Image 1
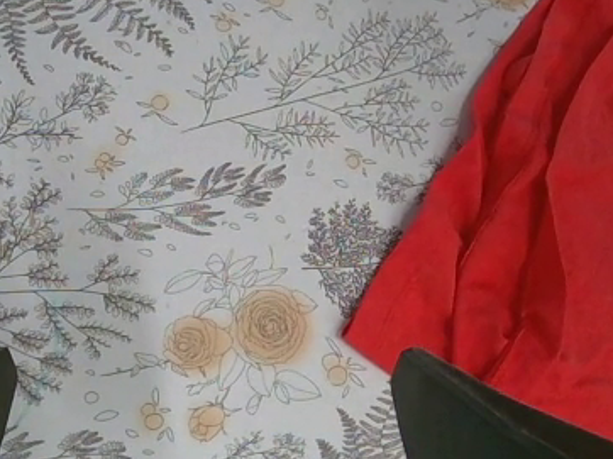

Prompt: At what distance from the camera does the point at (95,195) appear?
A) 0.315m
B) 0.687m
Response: A)

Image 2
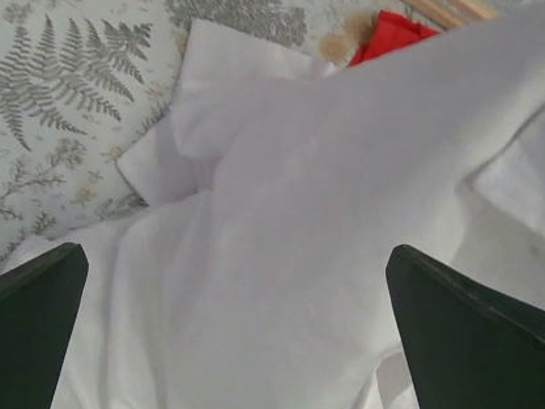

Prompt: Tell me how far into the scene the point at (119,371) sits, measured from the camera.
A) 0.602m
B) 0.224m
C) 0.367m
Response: C)

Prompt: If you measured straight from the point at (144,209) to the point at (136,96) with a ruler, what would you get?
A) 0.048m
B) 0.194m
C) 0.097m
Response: C)

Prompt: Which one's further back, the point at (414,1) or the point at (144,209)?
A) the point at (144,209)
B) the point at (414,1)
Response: B)

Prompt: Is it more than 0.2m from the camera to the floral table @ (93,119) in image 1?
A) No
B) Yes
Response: B)

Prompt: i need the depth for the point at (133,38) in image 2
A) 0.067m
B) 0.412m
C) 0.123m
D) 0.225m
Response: B)

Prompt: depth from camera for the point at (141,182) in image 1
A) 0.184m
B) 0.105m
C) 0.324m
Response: C)

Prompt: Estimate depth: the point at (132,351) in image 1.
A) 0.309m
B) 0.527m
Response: A)

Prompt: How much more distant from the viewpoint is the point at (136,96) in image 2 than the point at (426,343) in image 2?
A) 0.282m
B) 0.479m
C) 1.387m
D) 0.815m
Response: A)

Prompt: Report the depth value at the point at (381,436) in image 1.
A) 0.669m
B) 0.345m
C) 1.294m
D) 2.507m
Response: B)

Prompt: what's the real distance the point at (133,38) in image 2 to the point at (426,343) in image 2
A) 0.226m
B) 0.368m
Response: B)

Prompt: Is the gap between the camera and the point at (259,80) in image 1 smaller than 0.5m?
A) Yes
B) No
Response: A)

